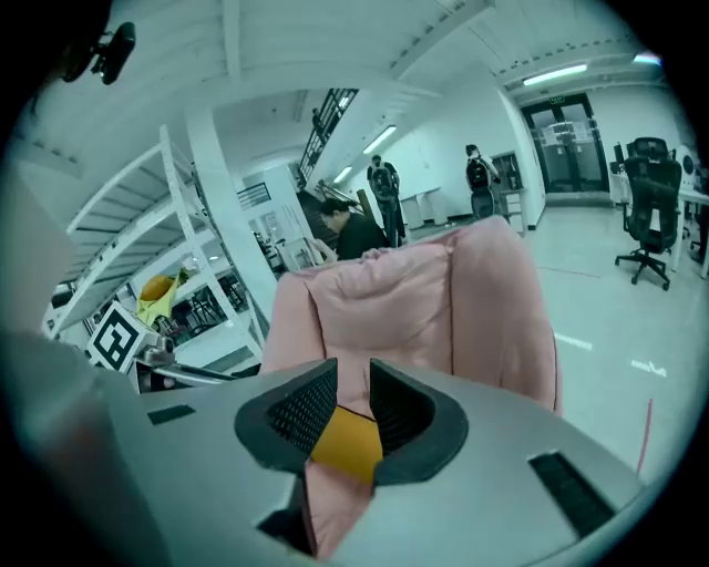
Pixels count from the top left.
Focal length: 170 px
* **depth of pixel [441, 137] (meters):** 2.374
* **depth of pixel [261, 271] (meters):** 1.241
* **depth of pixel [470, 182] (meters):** 1.893
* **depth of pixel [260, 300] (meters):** 1.238
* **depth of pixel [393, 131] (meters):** 2.882
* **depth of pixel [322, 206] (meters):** 1.183
